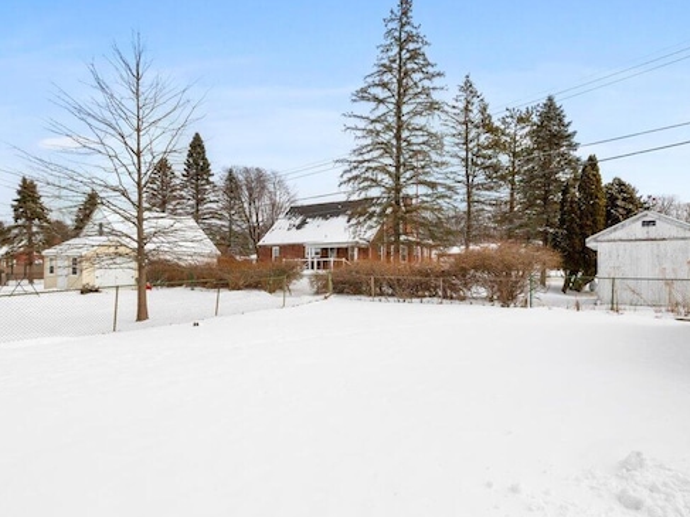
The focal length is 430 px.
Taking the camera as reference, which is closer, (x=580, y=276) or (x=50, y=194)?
(x=50, y=194)

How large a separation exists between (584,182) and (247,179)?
3405 cm

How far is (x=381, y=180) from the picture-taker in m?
22.9

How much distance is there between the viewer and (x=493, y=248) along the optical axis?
16.5 m

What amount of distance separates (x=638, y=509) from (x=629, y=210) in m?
29.3

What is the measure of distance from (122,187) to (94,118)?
2.20 meters

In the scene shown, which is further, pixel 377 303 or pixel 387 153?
pixel 387 153

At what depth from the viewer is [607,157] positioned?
57.2 ft

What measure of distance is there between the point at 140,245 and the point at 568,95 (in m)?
20.4

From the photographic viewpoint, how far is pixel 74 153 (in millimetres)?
14180

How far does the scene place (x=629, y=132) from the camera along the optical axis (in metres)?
16.5

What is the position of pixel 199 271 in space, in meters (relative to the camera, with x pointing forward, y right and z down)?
(25.85, -8.30, 0.74)

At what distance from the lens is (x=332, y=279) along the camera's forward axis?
19675 mm

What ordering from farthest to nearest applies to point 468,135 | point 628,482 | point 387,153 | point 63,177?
point 468,135
point 387,153
point 63,177
point 628,482

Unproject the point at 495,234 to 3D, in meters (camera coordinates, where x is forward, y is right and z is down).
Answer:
(26.89, 9.59, -1.53)

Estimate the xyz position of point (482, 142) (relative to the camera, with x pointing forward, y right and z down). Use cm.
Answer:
(2737, 889, -746)

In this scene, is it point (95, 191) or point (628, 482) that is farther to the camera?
point (95, 191)

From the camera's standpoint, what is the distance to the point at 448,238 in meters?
23.0

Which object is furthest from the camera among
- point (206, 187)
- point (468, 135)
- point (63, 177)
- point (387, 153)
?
point (206, 187)

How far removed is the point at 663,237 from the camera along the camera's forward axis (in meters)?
17.1

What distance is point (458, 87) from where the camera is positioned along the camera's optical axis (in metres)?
27.2

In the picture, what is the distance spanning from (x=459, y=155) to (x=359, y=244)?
8540 millimetres

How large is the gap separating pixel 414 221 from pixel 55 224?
15196 mm
